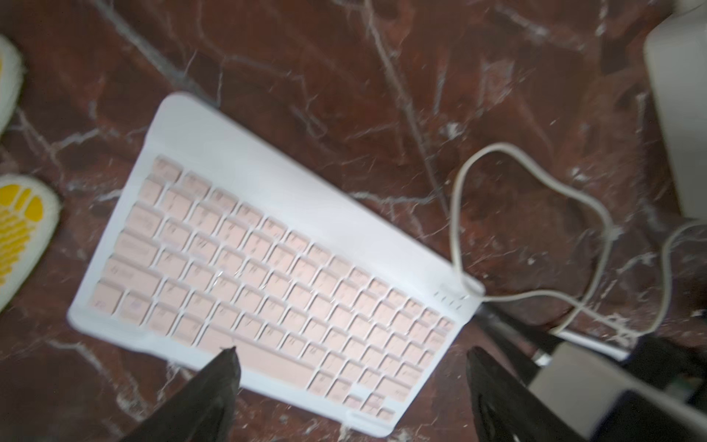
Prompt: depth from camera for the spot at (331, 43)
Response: 14.5 centimeters.

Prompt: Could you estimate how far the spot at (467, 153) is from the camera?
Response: 17.4 centimeters.

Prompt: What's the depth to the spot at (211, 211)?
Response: 15.2 centimeters.

